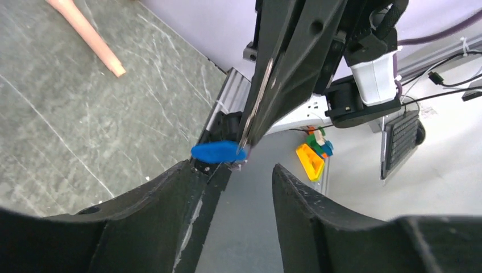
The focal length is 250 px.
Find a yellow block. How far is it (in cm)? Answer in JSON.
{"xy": [312, 161], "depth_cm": 94.0}
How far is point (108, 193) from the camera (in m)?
0.502
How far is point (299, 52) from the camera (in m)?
0.149
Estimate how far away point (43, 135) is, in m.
0.461
